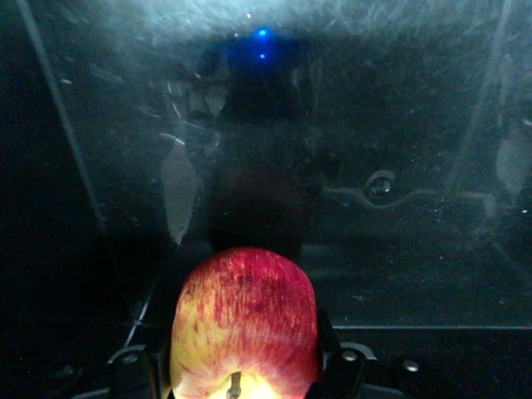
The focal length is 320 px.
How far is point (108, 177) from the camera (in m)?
0.161
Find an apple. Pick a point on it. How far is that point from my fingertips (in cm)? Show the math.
Where the fingertips would meet: at (248, 324), depth ≈ 16.4 cm
Apple: at (246, 320), depth ≈ 11.8 cm
Forward = object depth − fingertip depth = 11.8 − 16.4 = -4.6 cm
Right of the fingertips ≈ 0.2 cm
Down from the fingertips ≈ -1.9 cm
Straight-line distance = √(forward² + right² + down²) = √((-4.6)² + 0.2² + (-1.9)²) = 5.0 cm
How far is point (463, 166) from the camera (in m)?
0.152
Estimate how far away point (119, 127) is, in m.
0.147
